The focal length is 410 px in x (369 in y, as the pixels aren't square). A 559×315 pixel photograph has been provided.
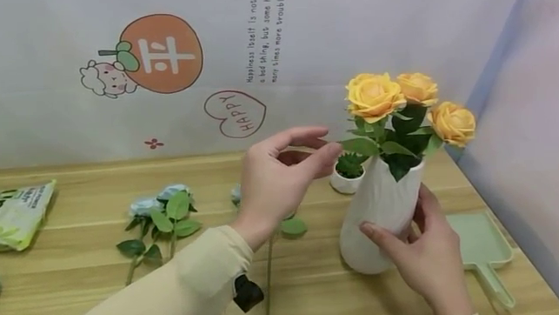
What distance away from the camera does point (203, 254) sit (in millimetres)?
416

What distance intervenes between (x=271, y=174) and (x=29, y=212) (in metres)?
0.451

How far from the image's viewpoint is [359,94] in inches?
16.31

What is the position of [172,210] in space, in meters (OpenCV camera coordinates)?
(-0.173, 0.093, 0.682)

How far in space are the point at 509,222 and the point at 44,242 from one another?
30.47 inches

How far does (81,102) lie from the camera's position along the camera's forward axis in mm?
678

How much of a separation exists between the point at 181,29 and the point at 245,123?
0.819ft

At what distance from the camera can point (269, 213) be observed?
44.0 centimetres

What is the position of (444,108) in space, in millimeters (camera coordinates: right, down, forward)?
(175, -58, 440)

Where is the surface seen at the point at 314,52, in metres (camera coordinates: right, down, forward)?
(0.058, -0.193, 0.661)

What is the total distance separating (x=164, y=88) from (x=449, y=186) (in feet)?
1.874

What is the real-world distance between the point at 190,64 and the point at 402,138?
0.353m

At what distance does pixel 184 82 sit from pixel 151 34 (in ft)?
0.356

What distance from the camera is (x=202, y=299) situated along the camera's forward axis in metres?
0.411

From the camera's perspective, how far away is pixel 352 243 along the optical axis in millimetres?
605

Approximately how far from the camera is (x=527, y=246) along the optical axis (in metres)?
0.723

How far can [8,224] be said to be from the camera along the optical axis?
639 mm

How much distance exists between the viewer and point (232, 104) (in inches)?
29.11
